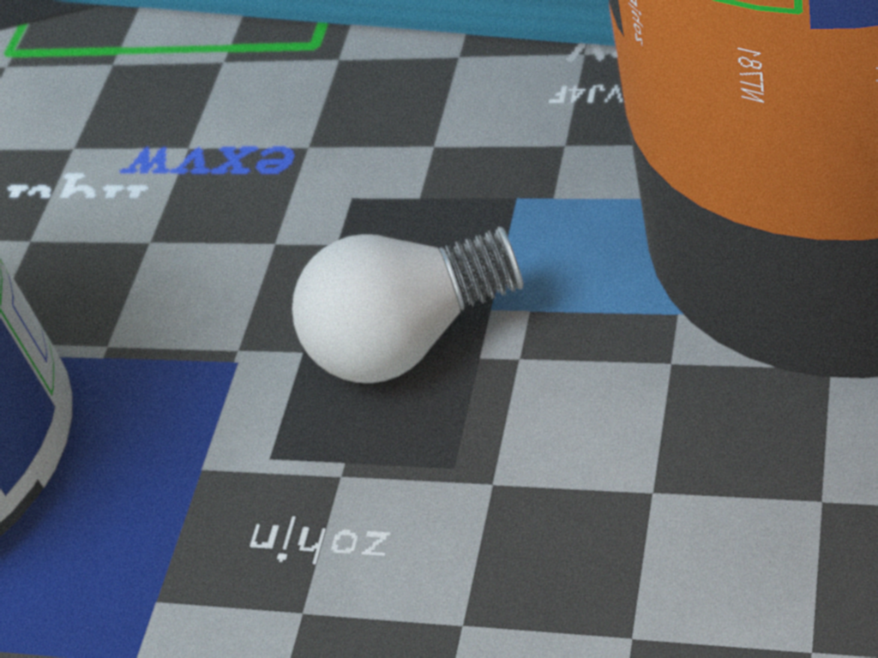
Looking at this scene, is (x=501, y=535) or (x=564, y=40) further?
(x=564, y=40)

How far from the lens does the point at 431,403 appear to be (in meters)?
0.342

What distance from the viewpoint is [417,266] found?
1.094ft

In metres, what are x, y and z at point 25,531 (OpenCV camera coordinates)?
(-0.085, 0.042, 0.342)

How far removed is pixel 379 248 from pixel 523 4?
0.317 ft

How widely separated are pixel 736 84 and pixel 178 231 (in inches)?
6.30

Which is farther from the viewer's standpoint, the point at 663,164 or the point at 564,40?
the point at 564,40

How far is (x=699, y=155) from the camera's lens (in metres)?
0.297

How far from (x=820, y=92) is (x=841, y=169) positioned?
1.8 centimetres

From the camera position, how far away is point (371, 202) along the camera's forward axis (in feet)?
1.261

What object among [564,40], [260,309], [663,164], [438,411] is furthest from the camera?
[564,40]

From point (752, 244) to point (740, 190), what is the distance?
0.55 inches

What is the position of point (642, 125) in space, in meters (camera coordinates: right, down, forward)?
(0.038, -0.038, 0.311)

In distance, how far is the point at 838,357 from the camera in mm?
321

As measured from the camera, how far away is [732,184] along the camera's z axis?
29.6 centimetres

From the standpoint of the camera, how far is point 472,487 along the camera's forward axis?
327 mm

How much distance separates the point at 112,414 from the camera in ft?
1.175
